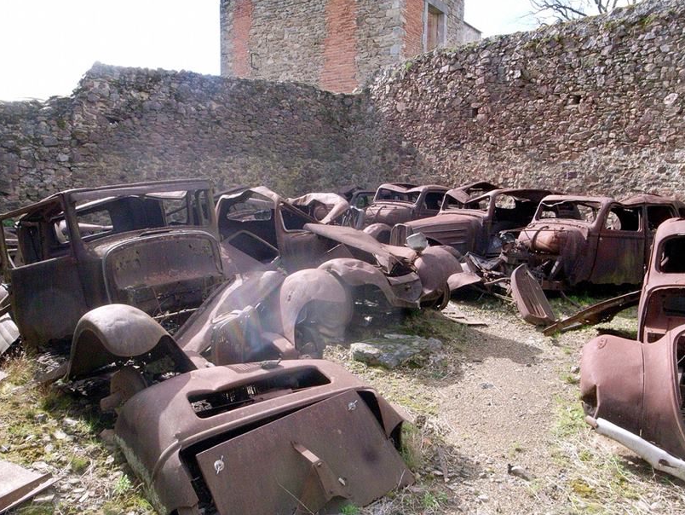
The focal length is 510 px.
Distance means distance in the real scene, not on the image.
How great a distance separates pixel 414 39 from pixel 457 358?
50.9ft

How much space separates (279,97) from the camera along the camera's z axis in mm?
14407

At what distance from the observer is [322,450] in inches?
98.1

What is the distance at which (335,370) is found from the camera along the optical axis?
3.06 metres

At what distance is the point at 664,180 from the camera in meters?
9.86

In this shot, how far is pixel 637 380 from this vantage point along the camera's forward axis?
113 inches

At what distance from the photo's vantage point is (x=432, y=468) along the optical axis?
2906mm

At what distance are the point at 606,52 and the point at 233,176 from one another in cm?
904

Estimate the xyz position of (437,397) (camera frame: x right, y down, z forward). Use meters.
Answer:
(0.73, 1.08, 3.96)

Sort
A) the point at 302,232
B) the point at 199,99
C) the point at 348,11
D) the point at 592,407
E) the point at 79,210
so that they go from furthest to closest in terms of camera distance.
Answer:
the point at 348,11 → the point at 199,99 → the point at 302,232 → the point at 79,210 → the point at 592,407

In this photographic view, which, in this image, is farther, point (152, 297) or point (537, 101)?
point (537, 101)

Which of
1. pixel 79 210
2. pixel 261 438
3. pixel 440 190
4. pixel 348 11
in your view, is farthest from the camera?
pixel 348 11

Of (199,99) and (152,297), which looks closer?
(152,297)

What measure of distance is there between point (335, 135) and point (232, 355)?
42.5 feet

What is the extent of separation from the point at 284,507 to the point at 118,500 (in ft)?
2.91

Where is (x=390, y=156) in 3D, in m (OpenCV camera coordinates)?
(1.40, -2.95, 15.00)

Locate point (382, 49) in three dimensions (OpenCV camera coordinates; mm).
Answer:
(1324, -6932, 17176)

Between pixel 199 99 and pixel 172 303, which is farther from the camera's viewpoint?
pixel 199 99

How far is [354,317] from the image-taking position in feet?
17.8

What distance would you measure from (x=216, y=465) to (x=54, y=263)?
116 inches

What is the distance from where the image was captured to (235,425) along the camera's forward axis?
94.7 inches

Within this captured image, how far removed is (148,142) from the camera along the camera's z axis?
469 inches

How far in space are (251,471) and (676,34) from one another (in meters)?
11.2
